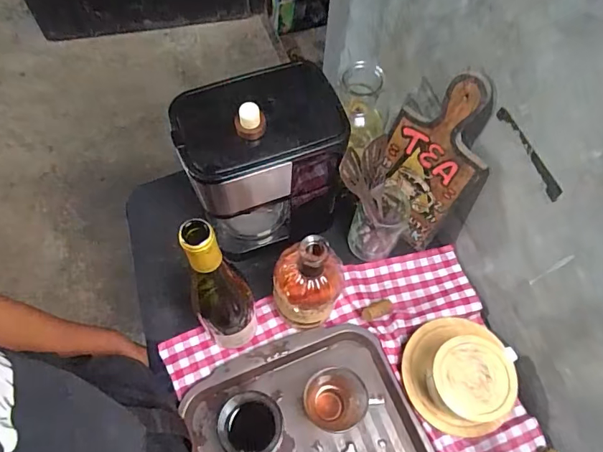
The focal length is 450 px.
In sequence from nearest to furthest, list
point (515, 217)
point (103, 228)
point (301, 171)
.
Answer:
point (515, 217) < point (301, 171) < point (103, 228)

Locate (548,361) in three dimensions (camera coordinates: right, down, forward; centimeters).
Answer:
(32.5, 17.9, 59.4)

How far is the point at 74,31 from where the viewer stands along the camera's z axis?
179.3cm

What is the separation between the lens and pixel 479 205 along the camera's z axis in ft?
2.104

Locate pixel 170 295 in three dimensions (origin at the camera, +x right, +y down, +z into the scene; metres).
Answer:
(-0.201, 0.107, 0.692)

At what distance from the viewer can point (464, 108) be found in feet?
1.876

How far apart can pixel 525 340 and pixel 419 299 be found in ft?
0.514

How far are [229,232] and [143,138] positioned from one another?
1.156 meters

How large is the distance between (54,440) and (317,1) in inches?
107.39

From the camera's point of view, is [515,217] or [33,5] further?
[33,5]

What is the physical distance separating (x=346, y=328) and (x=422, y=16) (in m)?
0.469

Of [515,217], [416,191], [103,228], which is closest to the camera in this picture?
[515,217]

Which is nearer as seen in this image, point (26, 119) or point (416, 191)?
point (416, 191)

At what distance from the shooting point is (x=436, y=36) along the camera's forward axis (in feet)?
2.119

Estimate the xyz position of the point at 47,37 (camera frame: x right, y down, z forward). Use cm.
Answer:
(-102.7, -76.3, 182.7)

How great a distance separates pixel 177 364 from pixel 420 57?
58.4 cm

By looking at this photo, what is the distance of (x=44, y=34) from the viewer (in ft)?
5.941

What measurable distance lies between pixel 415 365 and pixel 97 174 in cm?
131.9

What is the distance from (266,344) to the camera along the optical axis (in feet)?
2.144

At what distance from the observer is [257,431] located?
555mm

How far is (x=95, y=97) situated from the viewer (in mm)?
1722

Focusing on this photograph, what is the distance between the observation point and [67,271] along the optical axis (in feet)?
4.744
